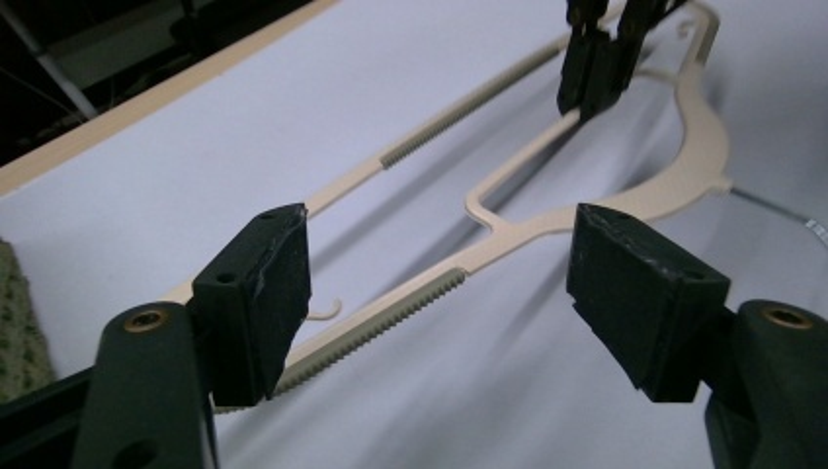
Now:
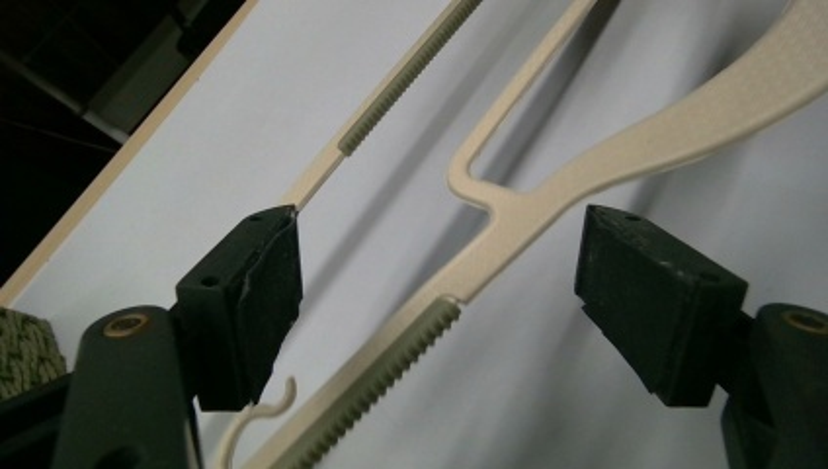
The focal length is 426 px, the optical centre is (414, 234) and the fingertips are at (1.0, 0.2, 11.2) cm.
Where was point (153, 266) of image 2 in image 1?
[145, 221]
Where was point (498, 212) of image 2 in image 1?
[496, 228]
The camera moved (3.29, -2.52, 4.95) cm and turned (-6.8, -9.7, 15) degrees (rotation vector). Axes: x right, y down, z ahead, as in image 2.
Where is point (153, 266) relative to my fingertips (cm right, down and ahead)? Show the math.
Same point in image 1: (145, 221)
Lens distortion: small
Without the rotation = (145, 221) rotated by (6.8, 9.7, -15) degrees = (235, 229)
Parallax in x = 235 − 153 = 82 px
Pixels from centre = 235 − 414 = -179 px
Depth = (focal length × move right − pixels from centre × move ahead) / parallax = (426 × 3.29 − (-179) × 4.95) / 82 = (1401.54 − (-886.05)) / 82 = 2287.59 / 82 = 27.9 cm
Right of the camera ≈ -17.3 cm
Down from the camera ≈ 2.1 cm
From the fingertips = (right, down, depth) − fingertips = (-17.3, 2.1, 27.9) − (1.0, 0.2, 11.2) = (-18.3, 1.9, 16.7) cm
Would the fingertips close on that exact spot? no
